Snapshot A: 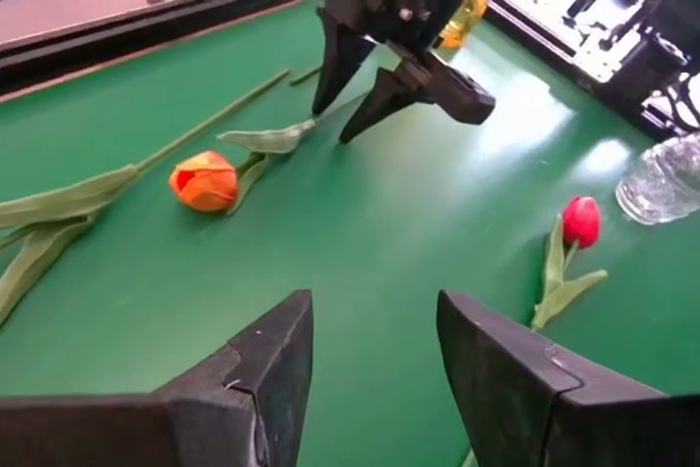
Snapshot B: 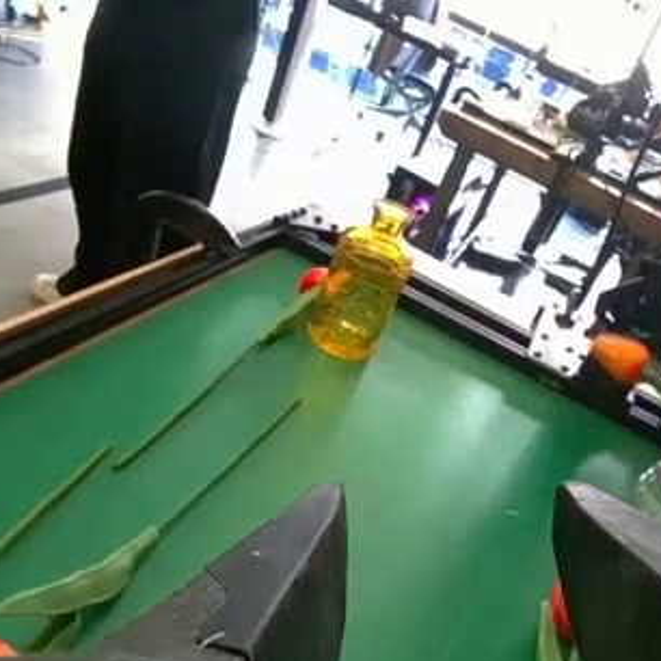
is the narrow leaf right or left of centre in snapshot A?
left

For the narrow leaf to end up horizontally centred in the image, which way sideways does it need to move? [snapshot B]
left

